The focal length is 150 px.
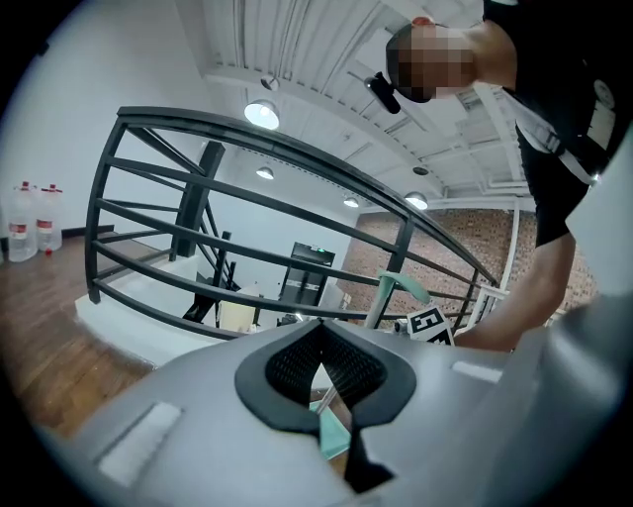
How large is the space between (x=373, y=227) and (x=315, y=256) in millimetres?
2595

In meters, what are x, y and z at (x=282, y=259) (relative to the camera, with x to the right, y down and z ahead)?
(-0.121, 0.034, 0.499)

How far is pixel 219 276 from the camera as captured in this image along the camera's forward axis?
256.6cm

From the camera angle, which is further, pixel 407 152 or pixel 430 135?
pixel 407 152

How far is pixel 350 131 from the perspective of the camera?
2.464 meters

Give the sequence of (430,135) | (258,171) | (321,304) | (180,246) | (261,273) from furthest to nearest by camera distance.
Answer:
(321,304) > (261,273) > (258,171) > (430,135) > (180,246)

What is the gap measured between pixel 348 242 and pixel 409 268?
3.002m

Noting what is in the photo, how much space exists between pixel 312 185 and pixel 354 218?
2204 millimetres

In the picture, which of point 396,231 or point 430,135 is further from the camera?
point 396,231

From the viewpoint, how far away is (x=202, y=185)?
0.381 m

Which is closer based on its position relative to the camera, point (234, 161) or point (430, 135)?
point (430, 135)

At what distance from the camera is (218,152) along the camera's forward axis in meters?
1.120

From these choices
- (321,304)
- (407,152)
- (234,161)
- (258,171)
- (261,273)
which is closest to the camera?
(407,152)

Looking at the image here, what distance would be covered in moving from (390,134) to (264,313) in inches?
226.57

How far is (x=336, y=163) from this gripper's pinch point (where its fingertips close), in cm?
51.1

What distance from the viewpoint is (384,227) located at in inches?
186.98

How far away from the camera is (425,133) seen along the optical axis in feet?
5.782

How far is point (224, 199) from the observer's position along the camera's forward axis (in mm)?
4365

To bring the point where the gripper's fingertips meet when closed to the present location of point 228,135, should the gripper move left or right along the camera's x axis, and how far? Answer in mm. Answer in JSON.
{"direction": "left", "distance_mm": 292}

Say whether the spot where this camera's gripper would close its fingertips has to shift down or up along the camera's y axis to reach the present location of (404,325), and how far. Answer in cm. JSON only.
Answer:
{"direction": "down", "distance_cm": 8.3}

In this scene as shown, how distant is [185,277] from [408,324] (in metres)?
1.731

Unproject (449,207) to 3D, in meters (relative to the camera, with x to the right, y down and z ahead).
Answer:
(3.080, -0.997, 2.753)

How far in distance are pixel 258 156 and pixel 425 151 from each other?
4.850 meters

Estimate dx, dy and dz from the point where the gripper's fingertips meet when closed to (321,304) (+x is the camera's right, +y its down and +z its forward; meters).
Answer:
(0.182, 2.431, 6.447)

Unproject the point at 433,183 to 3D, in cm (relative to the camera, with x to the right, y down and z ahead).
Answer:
(262.9, -150.8, 272.2)

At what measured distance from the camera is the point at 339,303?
18.372 feet

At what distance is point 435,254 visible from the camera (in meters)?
2.964
